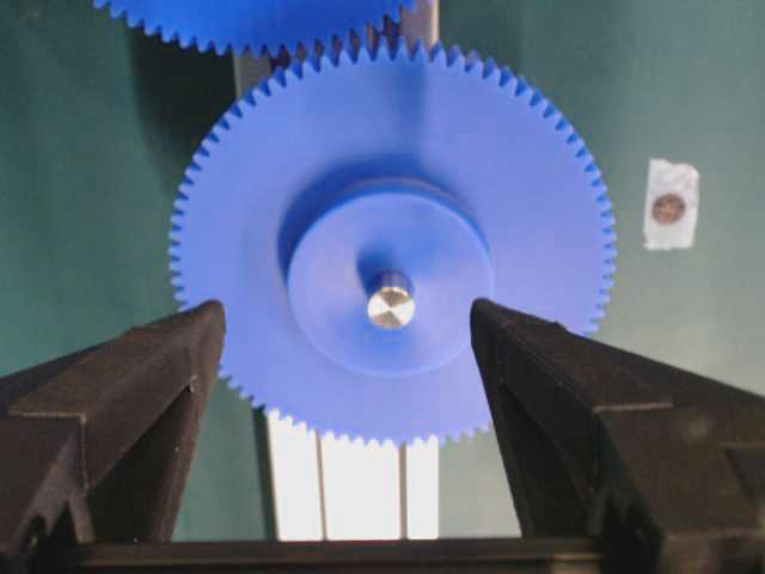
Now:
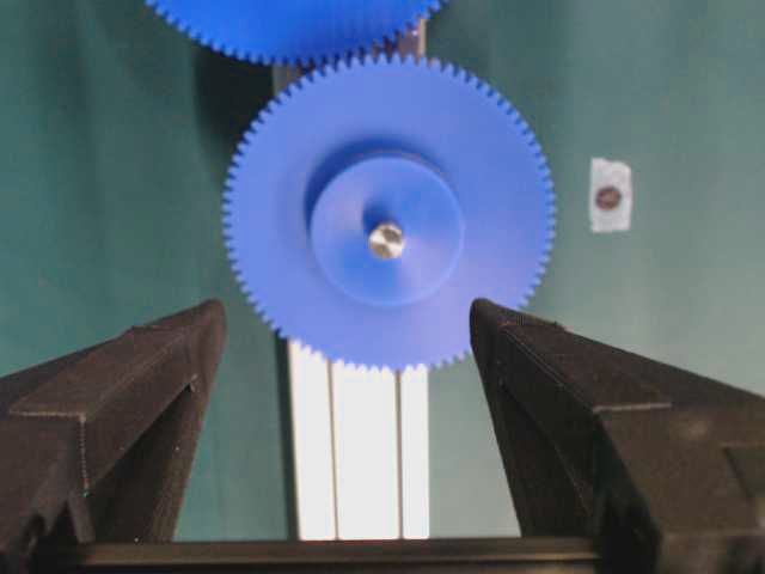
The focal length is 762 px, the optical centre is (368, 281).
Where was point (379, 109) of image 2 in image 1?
[378, 122]
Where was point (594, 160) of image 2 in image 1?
[653, 163]
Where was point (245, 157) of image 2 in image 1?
[197, 187]
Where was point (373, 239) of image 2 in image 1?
[373, 305]
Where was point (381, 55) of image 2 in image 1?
[382, 46]
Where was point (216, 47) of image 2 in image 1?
[152, 33]
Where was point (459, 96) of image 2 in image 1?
[488, 103]
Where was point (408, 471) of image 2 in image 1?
[416, 532]
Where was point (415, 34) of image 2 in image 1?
[425, 8]
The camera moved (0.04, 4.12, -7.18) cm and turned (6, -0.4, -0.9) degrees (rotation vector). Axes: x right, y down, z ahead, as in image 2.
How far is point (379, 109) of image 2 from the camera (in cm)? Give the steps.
Same point in image 1: (378, 122)
Lens distortion: small
With the camera's turn undone = (378, 122) rotated by (-6, 0.4, 0.9) degrees = (385, 204)
Disparity in y = 204 − 109 = 95 px
Pixels from centre = 204 − 281 = -77 px
Depth = (focal length × move down − pixels from centre × move ahead) ÷ disparity = (762 × 4.12 − (-77) × (-7.18)) ÷ 95 = (3139.44 − 552.86) ÷ 95 = 2586.58 ÷ 95 = 27.2 cm
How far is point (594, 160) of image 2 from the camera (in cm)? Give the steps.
Same point in image 1: (653, 163)
Lens distortion: small
With the camera's turn undone = (653, 163) rotated by (-6, 0.4, 0.9) degrees = (657, 248)
Disparity in y = 248 − 160 = 88 px
Pixels from centre = 248 − 281 = -33 px
Depth = (focal length × move down − pixels from centre × move ahead) ÷ disparity = (762 × 4.12 − (-33) × (-7.18)) ÷ 88 = (3139.44 − 236.94) ÷ 88 = 2902.5 ÷ 88 = 33.0 cm
